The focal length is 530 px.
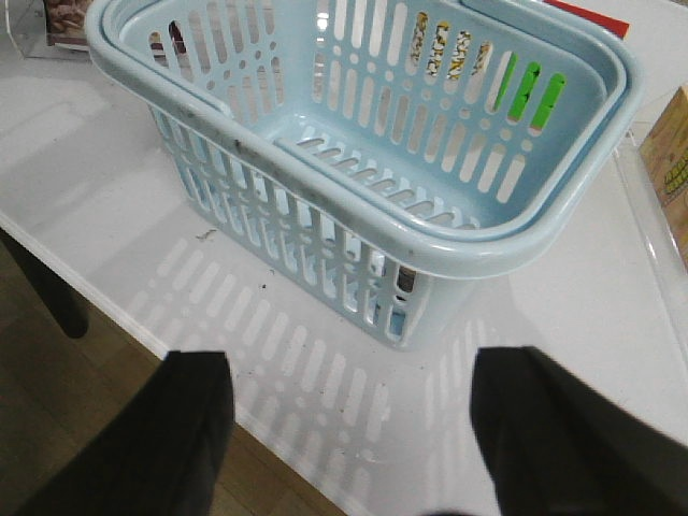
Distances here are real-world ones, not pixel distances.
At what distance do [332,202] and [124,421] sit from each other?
0.585 feet

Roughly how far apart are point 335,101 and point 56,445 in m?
1.046

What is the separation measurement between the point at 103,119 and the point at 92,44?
0.818 ft

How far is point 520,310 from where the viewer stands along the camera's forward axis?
1.430 feet

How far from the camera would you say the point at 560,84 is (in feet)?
1.264

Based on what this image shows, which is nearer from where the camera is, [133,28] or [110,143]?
[133,28]

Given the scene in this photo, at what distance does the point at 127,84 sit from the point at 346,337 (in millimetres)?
233

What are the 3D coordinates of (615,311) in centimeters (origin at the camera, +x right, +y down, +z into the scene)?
(22.6, 5.4, 44.0)

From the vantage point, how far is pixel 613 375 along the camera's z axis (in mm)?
407

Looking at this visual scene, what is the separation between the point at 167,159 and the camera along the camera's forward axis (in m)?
0.515

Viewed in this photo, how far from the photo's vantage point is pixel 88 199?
0.481 metres

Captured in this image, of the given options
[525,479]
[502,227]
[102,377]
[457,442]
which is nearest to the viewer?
[525,479]

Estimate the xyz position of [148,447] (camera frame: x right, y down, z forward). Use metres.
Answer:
(-0.030, 0.031, 0.082)

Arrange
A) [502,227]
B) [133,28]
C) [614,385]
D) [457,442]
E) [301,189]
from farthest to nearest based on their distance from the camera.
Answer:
[614,385] → [457,442] → [133,28] → [301,189] → [502,227]

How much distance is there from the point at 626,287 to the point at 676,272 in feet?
0.172

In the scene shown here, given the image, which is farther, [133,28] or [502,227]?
[133,28]

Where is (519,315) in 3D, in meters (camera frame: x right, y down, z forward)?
(0.146, 0.057, 0.433)

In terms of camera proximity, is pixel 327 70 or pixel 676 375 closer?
pixel 676 375

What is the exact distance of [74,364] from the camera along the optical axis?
1.264m

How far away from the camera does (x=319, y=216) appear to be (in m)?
0.313

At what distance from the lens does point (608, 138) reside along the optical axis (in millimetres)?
287

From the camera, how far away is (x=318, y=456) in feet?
1.185

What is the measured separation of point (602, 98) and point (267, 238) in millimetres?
247
